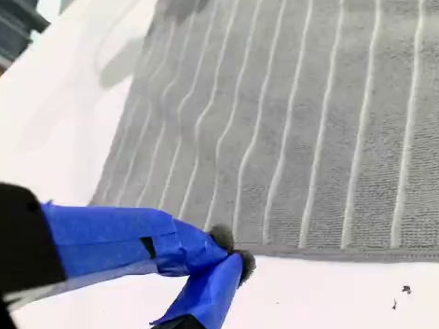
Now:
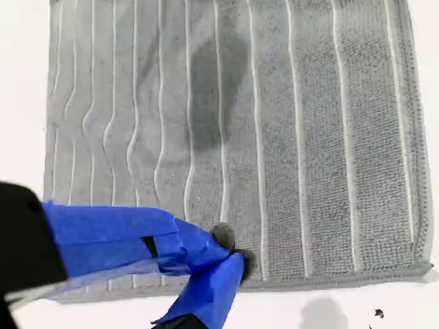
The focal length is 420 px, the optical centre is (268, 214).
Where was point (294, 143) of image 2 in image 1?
[356, 126]
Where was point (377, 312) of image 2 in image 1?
[405, 288]
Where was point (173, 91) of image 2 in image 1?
[253, 73]
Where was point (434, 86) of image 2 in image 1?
out of view
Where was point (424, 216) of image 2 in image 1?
out of view
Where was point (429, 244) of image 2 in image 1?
out of view
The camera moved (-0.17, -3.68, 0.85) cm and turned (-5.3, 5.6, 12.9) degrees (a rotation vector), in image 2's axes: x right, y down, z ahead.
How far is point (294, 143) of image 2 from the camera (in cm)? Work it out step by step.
In image 1: (356, 126)
Lens distortion: small
Corrected for the turn = (356, 126) rotated by (5.3, -5.6, -12.9) degrees = (290, 73)
Disparity in y = 73 − 143 = -70 px
Pixels from centre = 73 − 214 = -141 px
Depth = (focal length × move down − pixels from centre × move ahead) ÷ disparity = (420 × (-3.68) − (-141) × 0.85) ÷ (-70) = (-1545.6 − (-119.85)) ÷ (-70) = -1425.75 ÷ (-70) = 20.4 cm
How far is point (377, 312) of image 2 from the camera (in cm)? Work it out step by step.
In image 1: (405, 288)
Lens distortion: small
Corrected for the turn = (405, 288) rotated by (5.3, -5.6, -12.9) degrees = (368, 221)
Disparity in y = 221 − 312 = -91 px
Pixels from centre = 221 − 214 = 7 px
Depth = (focal length × move down − pixels from centre × move ahead) ÷ disparity = (420 × (-3.68) − 7 × 0.85) ÷ (-91) = (-1545.6 − 5.95) ÷ (-91) = -1551.55 ÷ (-91) = 17.1 cm
